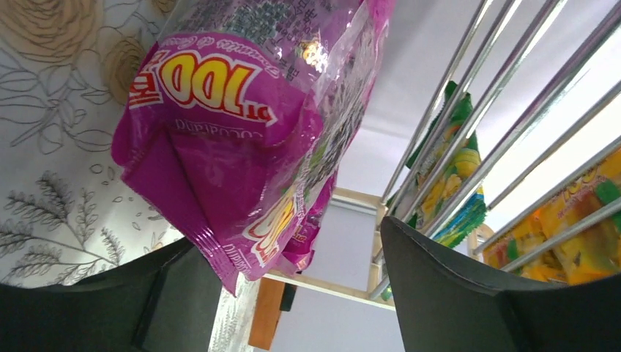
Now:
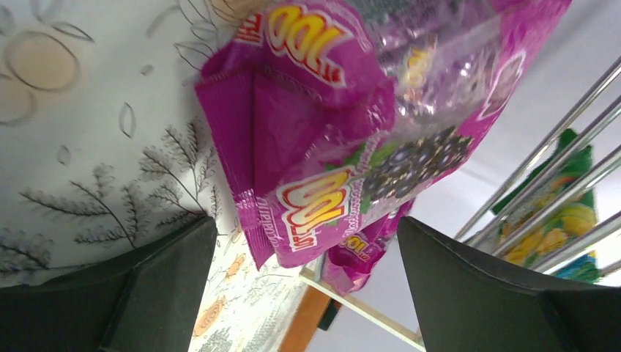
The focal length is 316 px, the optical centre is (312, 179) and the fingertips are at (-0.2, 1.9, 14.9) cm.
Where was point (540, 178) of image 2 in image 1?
[436, 130]
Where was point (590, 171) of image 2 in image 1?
[470, 116]
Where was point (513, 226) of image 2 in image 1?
[423, 177]
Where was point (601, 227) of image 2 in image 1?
[483, 165]
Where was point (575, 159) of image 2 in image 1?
[459, 108]
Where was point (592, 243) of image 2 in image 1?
[478, 181]
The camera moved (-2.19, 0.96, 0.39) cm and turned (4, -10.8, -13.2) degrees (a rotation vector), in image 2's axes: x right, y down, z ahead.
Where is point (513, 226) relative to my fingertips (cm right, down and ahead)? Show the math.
In image 1: (423, 177)
Lens distortion: small, but the shift is too small to rely on once the turn is undone
Depth ≈ 31.7 cm
Right of the camera ≈ 20.5 cm
Down from the camera ≈ 4.7 cm
Offset = (right, down, depth) - fingertips = (20.5, 4.7, 31.7) - (-0.2, 1.9, 14.9) = (20.7, 2.8, 16.8) cm
Is that point where the fingertips would close? no
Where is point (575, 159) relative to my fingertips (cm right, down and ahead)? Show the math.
In image 1: (459, 108)
Lens distortion: small, but the shift is too small to rely on once the turn is undone
Depth ≈ 27.6 cm
Right of the camera ≈ 23.4 cm
Down from the camera ≈ -1.8 cm
Offset = (right, down, depth) - fingertips = (23.4, -1.8, 27.6) - (-0.2, 1.9, 14.9) = (23.6, -3.7, 12.7) cm
Is that point where the fingertips would close? no
